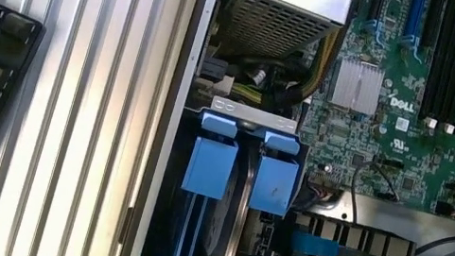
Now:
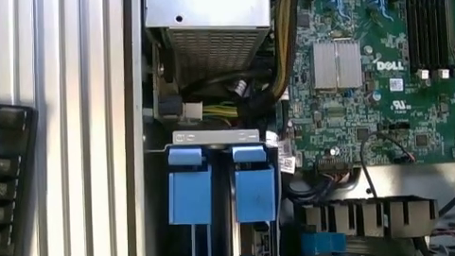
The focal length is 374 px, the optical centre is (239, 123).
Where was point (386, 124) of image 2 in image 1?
[381, 158]
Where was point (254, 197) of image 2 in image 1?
[272, 188]
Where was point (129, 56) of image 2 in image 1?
[200, 2]
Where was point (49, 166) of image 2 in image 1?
[38, 91]
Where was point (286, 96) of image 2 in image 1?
[308, 100]
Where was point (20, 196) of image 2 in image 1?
out of view
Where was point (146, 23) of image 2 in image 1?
out of view
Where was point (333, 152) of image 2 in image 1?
[327, 169]
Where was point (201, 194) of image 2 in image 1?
[222, 167]
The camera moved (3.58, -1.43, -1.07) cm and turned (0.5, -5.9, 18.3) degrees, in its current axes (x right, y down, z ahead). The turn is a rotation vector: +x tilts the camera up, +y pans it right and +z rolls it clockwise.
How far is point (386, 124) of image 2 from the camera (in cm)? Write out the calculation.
In image 1: (381, 158)
Lens distortion: small
With the camera's turn undone = (381, 158) rotated by (-0.5, 5.9, -18.3) degrees = (431, 108)
Parallax in x = 431 - 386 = 45 px
Pixels from centre = 431 - 239 = 192 px
Depth = (focal length * move right - pixels from centre * move ahead) / parallax = (374 * 3.58 - 192 * (-1.07)) / 45 = (1338.92 - (-205.44)) / 45 = 1544.36 / 45 = 34.3 cm
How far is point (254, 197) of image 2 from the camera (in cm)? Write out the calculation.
In image 1: (272, 188)
Lens distortion: small
With the camera's turn undone = (272, 188) rotated by (-0.5, 5.9, -18.3) degrees = (330, 172)
Parallax in x = 330 - 254 = 76 px
Pixels from centre = 330 - 239 = 91 px
Depth = (focal length * move right - pixels from centre * move ahead) / parallax = (374 * 3.58 - 91 * (-1.07)) / 76 = (1338.92 - (-97.37)) / 76 = 1436.29 / 76 = 18.9 cm
